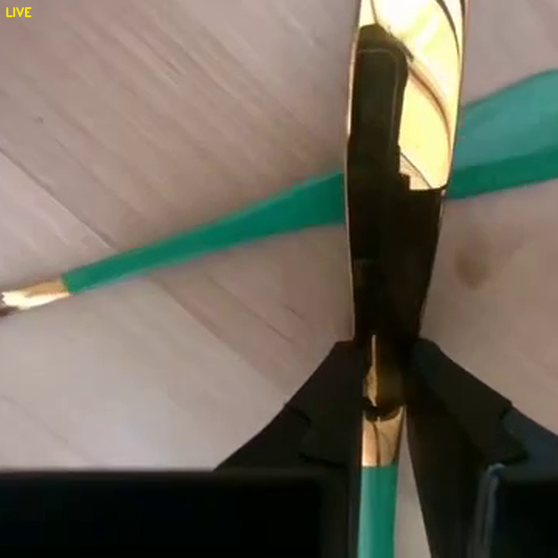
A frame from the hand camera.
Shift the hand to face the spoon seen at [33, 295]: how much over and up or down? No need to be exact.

left: 3 inches, then up: 0 inches

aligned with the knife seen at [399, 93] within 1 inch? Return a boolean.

false

